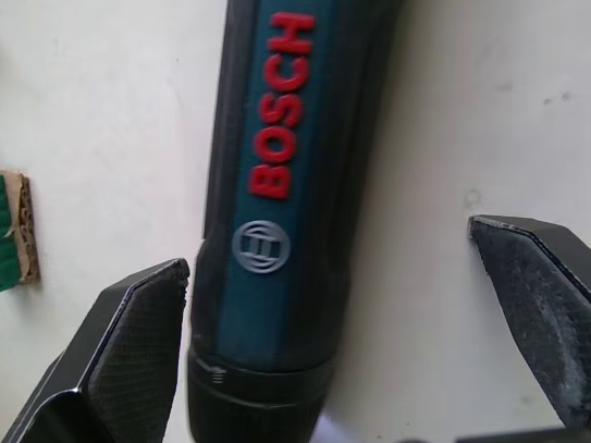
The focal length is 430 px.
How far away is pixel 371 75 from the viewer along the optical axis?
0.250 feet

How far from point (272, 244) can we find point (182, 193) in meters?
0.05

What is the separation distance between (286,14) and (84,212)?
0.347 feet

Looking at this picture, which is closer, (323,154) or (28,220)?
(323,154)

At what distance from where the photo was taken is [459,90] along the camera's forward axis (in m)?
0.09

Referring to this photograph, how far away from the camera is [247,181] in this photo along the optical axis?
0.08m

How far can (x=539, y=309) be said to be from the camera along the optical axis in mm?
74

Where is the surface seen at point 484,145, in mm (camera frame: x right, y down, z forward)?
(42, -17, 93)

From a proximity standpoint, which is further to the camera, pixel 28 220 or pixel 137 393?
pixel 28 220

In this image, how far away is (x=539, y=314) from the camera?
74mm

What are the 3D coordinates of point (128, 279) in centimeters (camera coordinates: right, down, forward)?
(-3.6, 1.3, 9.2)

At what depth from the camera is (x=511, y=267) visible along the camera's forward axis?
0.08 metres

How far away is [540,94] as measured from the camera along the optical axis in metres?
0.09

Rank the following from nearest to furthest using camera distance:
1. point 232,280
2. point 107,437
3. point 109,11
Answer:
point 107,437 < point 232,280 < point 109,11

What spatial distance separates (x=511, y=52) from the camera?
3.45 inches

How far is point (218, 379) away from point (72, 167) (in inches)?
3.66

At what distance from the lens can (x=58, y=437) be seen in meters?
0.06

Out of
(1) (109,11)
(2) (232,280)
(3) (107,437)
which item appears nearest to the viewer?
(3) (107,437)

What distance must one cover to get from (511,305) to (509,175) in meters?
0.03

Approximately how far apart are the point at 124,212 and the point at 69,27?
2.33 inches

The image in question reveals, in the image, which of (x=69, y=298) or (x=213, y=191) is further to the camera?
(x=69, y=298)

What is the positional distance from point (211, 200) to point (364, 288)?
45 mm

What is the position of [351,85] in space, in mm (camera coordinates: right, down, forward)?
(10, -24, 75)
